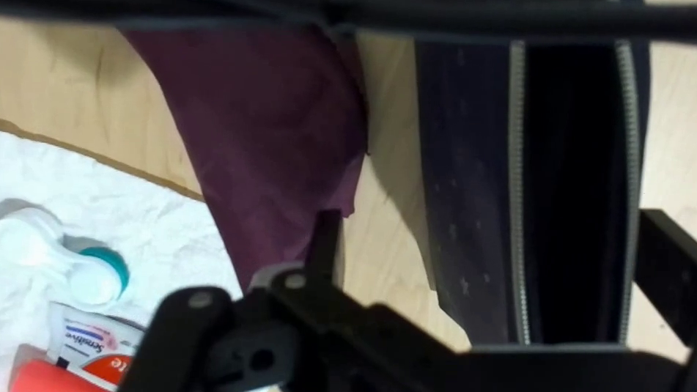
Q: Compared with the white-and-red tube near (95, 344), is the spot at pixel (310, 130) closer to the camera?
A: yes
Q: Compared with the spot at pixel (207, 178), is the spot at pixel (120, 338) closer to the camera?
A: no
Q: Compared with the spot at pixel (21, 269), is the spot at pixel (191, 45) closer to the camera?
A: yes
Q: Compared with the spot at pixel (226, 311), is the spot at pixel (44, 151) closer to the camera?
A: no
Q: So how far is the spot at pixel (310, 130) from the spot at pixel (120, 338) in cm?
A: 16.5 centimetres
